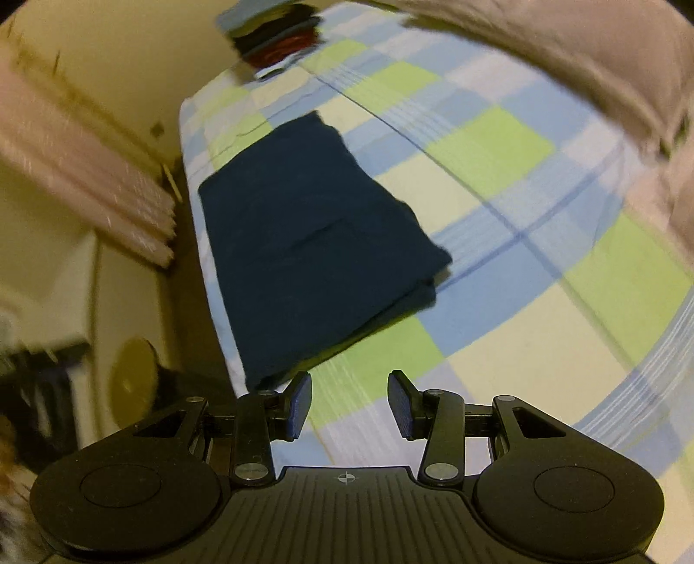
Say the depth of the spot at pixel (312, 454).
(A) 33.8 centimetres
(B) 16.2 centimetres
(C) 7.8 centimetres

(A) 33.8 centimetres

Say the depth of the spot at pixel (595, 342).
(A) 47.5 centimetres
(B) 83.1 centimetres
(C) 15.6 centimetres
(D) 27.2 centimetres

(D) 27.2 centimetres

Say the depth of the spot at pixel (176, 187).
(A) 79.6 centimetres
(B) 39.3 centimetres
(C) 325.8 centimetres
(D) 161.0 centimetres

(D) 161.0 centimetres

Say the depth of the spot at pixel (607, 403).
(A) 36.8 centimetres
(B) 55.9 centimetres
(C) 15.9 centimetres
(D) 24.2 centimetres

(D) 24.2 centimetres

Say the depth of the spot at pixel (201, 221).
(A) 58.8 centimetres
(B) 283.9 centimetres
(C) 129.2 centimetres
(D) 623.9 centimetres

(A) 58.8 centimetres

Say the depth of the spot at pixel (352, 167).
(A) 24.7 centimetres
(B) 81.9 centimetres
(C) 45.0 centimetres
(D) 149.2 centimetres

(C) 45.0 centimetres

